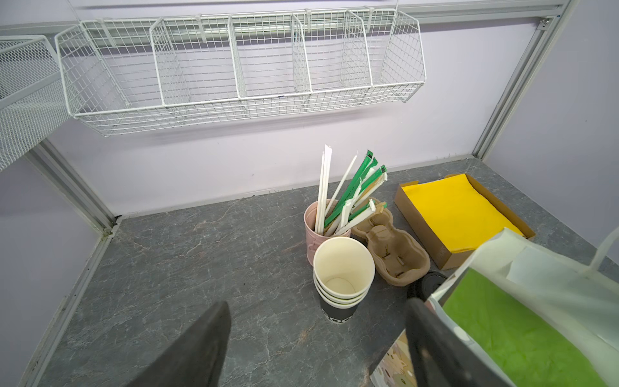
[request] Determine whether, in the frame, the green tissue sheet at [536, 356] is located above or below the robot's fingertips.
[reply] below
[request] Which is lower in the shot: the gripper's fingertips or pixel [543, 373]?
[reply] pixel [543, 373]
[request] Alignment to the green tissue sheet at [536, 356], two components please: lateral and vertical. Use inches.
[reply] right: 8.0in; down: 5.0in
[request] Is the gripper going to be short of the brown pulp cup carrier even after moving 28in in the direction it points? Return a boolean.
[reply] false
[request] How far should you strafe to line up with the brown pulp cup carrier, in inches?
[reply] right: 7.5in
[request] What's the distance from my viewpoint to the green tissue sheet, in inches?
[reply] 7.8in
